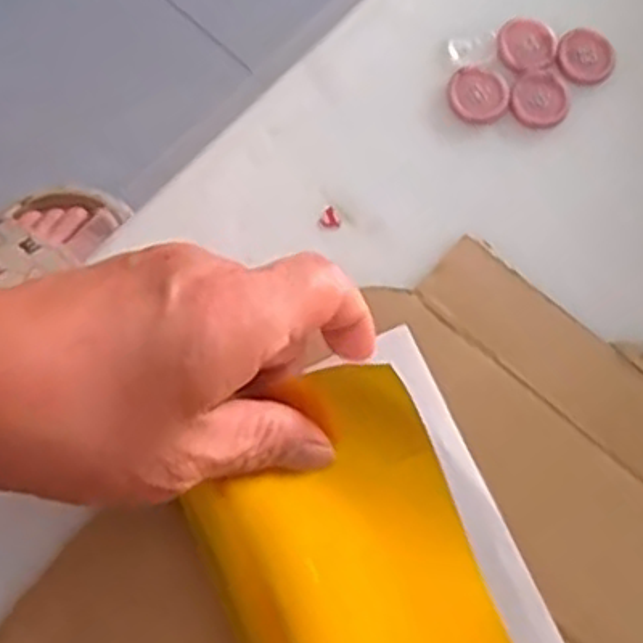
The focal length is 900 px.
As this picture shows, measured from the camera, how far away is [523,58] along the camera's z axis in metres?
0.37

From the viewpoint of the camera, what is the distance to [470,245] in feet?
1.14

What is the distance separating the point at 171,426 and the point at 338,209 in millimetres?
134

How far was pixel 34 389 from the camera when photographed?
0.777 ft

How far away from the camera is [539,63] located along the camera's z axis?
367 mm

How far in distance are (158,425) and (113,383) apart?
1.6 centimetres

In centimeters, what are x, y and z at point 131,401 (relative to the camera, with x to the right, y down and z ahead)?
(-4.8, 2.0, 24.3)

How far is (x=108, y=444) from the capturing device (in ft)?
0.80

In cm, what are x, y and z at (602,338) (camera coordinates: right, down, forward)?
(10.9, 0.6, 34.0)

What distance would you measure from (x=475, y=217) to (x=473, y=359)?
2.24 inches

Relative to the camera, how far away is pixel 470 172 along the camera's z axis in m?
0.36

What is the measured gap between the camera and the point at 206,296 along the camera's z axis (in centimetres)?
25.6

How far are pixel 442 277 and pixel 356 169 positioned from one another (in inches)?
2.17

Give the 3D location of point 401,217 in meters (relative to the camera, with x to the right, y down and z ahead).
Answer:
(0.032, -0.041, 0.352)

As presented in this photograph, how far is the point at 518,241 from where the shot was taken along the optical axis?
13.88 inches

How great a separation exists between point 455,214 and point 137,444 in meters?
0.16

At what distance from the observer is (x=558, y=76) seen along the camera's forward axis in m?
0.37
